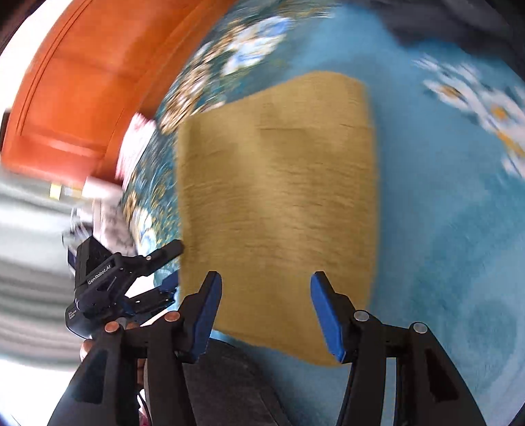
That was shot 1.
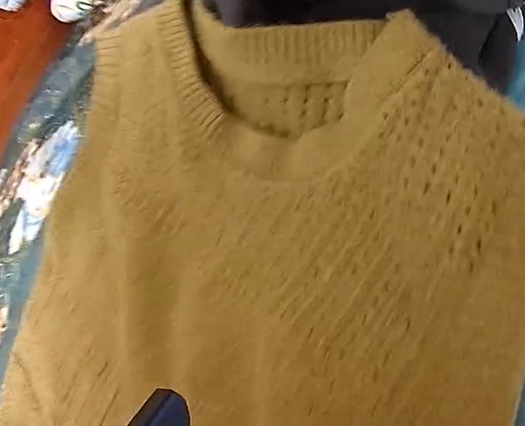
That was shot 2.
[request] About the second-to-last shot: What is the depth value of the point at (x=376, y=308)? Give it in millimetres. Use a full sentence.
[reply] The estimated depth of the point at (x=376, y=308) from the camera is 157 mm.
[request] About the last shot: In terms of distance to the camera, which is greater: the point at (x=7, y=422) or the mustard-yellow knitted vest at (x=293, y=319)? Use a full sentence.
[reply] Between the mustard-yellow knitted vest at (x=293, y=319) and the point at (x=7, y=422), the one that lies farther from the camera is the point at (x=7, y=422).
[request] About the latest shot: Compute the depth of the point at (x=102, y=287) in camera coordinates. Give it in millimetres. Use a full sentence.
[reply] The camera sees the point at (x=102, y=287) at a depth of 316 mm.
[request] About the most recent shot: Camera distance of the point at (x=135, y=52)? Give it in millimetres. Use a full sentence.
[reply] The distance from the camera to the point at (x=135, y=52) is 292 mm.
